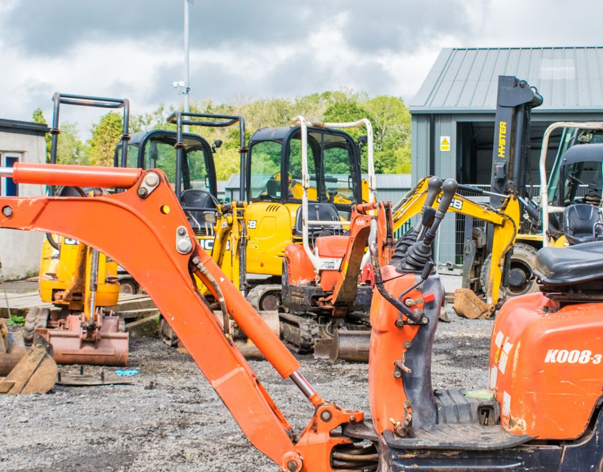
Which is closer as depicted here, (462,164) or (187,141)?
(187,141)

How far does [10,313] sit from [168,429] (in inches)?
242

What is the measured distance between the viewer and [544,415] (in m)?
3.60

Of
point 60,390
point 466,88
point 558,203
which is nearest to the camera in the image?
point 60,390

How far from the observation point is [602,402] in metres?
3.59

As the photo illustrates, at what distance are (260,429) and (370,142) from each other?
702 centimetres

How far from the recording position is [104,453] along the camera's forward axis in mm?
6284

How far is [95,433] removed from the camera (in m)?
6.82

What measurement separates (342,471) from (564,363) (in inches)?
41.5

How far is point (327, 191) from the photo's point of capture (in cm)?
1254

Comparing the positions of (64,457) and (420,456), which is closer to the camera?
(420,456)

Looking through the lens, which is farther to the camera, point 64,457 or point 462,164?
point 462,164

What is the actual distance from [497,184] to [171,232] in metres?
10.3

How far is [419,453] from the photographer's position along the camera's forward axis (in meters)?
3.60

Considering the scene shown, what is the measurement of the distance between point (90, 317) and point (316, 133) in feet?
14.9

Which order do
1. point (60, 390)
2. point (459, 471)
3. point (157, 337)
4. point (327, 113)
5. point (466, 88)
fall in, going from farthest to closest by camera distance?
point (327, 113) → point (466, 88) → point (157, 337) → point (60, 390) → point (459, 471)

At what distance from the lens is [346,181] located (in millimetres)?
12801

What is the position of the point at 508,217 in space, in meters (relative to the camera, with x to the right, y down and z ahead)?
(2.99, -0.26, 12.85)

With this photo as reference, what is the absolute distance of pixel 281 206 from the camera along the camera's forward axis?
1199cm

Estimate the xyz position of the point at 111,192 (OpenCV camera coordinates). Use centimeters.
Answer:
(-88, -20, 413)

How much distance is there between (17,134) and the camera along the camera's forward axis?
66.6 ft

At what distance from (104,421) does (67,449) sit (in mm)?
830

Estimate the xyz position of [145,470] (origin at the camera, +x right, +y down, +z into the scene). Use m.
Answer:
(-1.04, 1.56, 5.89)
